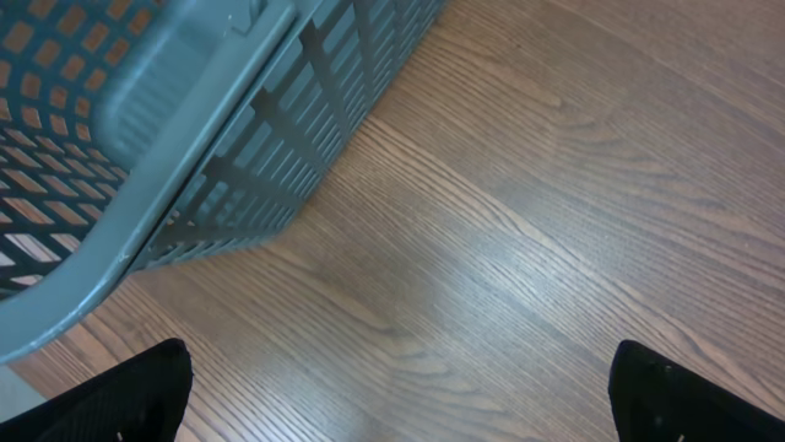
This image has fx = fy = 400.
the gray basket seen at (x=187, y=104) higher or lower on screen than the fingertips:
higher
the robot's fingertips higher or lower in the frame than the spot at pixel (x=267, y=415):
higher
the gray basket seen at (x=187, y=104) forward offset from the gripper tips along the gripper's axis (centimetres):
7.3
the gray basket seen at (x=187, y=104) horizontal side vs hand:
left
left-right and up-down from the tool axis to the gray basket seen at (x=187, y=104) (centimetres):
7.2 left and 4.8 up
